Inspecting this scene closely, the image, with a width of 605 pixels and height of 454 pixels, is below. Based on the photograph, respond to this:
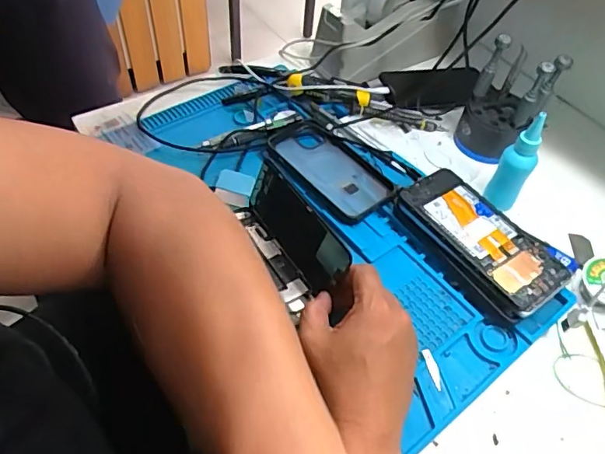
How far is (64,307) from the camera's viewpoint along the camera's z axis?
0.628 meters

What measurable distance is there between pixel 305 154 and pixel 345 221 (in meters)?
0.113

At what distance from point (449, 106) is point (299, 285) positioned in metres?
0.338

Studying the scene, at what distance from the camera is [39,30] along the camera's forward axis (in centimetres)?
80.1

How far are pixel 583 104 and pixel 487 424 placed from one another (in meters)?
0.416

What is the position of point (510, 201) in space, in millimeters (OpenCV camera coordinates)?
(229, -28, 552)

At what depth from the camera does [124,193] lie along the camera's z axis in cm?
30.3

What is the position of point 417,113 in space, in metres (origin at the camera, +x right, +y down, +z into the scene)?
(0.148, -0.147, 0.647)

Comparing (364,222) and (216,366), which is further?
(364,222)

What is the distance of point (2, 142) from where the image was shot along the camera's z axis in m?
0.278

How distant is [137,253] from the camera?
287 millimetres

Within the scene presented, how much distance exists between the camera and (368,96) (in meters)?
0.643

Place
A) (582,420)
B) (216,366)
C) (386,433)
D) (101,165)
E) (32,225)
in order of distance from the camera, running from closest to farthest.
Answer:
(216,366) < (32,225) < (101,165) < (386,433) < (582,420)

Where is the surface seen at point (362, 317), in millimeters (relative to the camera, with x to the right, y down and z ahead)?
(46, 69, 383)

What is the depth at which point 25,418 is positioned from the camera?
342 millimetres

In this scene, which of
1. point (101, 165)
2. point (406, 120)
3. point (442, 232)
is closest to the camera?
point (101, 165)

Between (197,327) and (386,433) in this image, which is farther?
(386,433)

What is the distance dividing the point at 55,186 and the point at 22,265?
4.7cm

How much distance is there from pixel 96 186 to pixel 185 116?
1.238 ft

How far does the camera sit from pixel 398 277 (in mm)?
496

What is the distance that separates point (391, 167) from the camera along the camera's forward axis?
0.590 meters

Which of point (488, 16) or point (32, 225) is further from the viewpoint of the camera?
point (488, 16)

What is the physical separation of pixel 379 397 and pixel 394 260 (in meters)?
0.183
